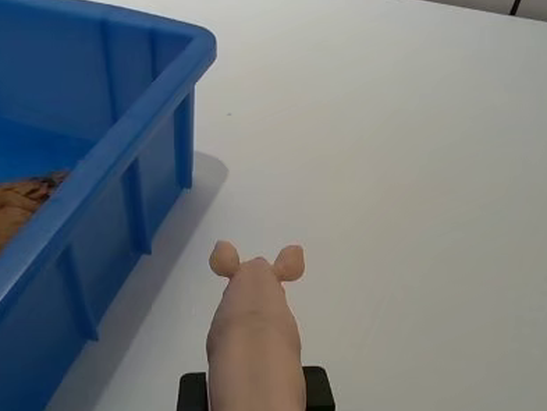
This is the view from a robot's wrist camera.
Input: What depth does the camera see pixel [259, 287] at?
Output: 16.5 cm
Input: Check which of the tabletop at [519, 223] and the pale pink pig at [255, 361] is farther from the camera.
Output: The tabletop
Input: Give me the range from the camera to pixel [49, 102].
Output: 27.4 cm
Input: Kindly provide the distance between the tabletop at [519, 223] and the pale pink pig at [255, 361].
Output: 18.2 cm
